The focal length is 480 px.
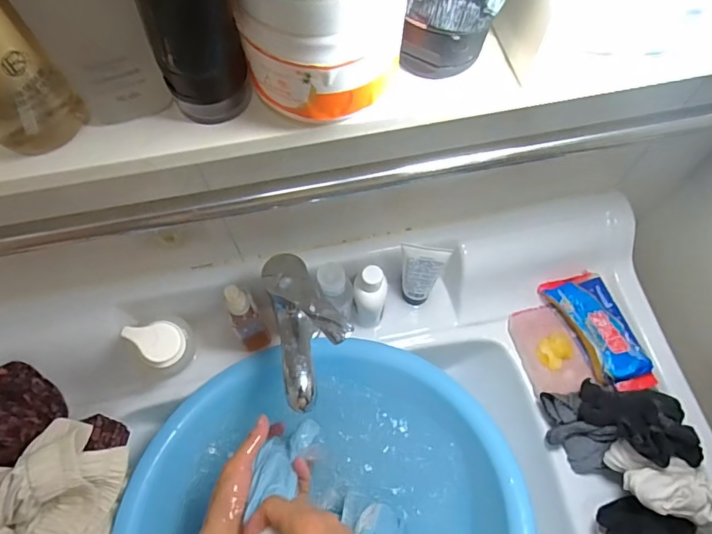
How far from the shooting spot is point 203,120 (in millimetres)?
237

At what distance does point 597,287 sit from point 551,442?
0.185 metres

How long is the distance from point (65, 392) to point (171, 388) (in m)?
0.118

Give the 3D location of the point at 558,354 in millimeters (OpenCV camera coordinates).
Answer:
(237, 102, 566)

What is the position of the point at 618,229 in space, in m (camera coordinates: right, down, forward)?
(0.313, -0.045, 0.577)

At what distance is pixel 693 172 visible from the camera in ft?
1.891

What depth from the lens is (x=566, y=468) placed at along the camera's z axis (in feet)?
1.740

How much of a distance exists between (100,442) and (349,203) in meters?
0.374

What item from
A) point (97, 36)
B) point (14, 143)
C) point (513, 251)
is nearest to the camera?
point (97, 36)

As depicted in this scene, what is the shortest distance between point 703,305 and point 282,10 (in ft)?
2.092

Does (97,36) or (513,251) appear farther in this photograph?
(513,251)

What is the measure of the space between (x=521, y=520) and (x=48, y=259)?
56.2 centimetres

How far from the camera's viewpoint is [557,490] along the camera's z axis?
20.83 inches

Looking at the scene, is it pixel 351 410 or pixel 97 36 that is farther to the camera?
pixel 351 410

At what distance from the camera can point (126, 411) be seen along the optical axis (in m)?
0.553

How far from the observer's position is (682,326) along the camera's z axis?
2.075ft

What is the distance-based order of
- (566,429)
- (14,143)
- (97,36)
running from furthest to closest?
(566,429)
(14,143)
(97,36)

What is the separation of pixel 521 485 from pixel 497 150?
0.311 metres

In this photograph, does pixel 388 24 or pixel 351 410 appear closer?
pixel 388 24

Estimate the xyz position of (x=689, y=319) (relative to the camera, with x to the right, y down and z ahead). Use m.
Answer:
(0.427, 0.068, 0.621)

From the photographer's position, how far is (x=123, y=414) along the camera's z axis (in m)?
0.551

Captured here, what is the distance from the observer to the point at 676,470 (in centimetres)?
47.3

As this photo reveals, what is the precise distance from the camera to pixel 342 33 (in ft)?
0.605
